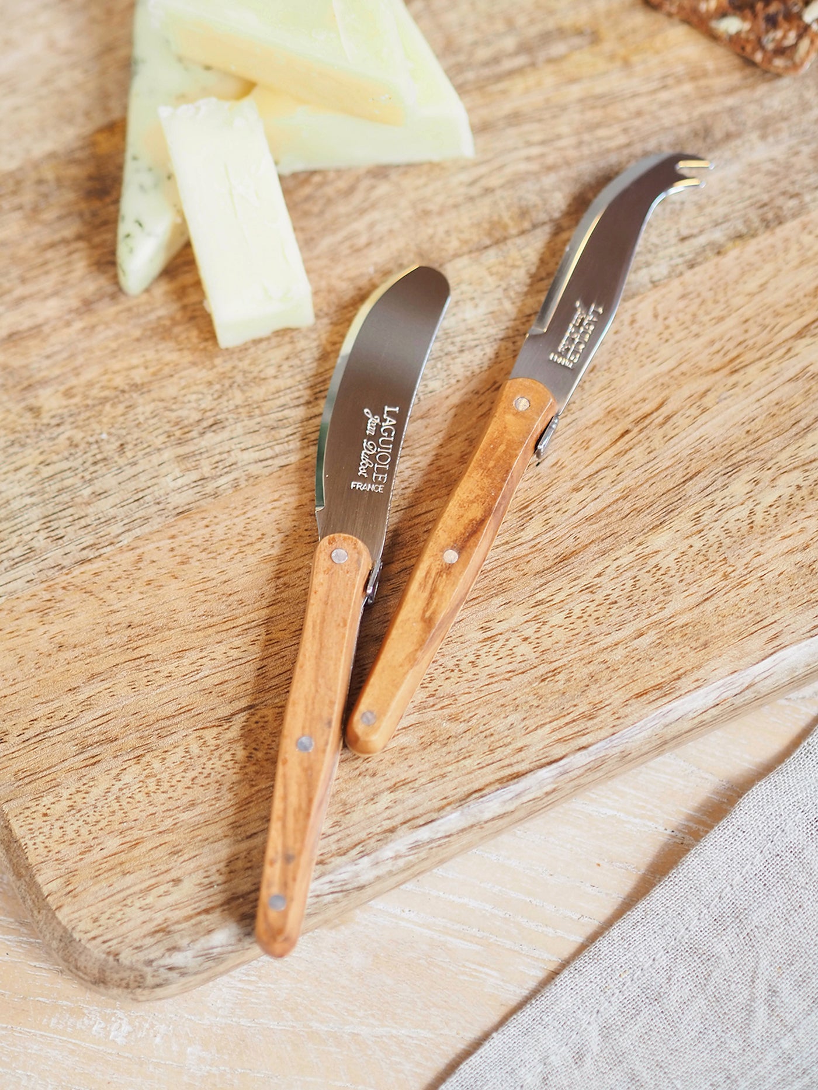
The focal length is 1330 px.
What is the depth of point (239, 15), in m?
0.319
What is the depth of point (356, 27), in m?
0.318
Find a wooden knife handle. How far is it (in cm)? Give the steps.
Pixel: (311, 737)
Endpoints: (275, 956), (347, 534)
Apparent size = √((347 - 275)² + (956 - 534)²) = 428 px
Actual size ≈ 8.6 cm
Distance from the camera = focal length × actual size / apparent size = 1330 × 8.6 / 428 = 26.7 cm
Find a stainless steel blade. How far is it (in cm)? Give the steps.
Pixel: (374, 405)
Endpoints: (370, 590), (413, 267)
Apparent size = √((413 - 370)² + (590 - 267)²) = 326 px
Actual size ≈ 7.6 cm
Distance from the camera = focal length × actual size / apparent size = 1330 × 7.6 / 326 = 31.0 cm
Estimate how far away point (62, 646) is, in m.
0.296
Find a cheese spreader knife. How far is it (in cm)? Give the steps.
Pixel: (343, 571)
Endpoints: (271, 953), (408, 271)
Apparent size = √((408 - 271)² + (953 - 271)²) = 696 px
Actual size ≈ 15.1 cm
Distance from the camera = focal length × actual size / apparent size = 1330 × 15.1 / 696 = 28.9 cm
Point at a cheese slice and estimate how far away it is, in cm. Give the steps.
Pixel: (236, 220)
Endpoints: (203, 100), (269, 332)
Apparent size = √((269 - 203)² + (332 - 100)²) = 241 px
Actual size ≈ 5.7 cm
Distance from the camera = focal length × actual size / apparent size = 1330 × 5.7 / 241 = 31.5 cm
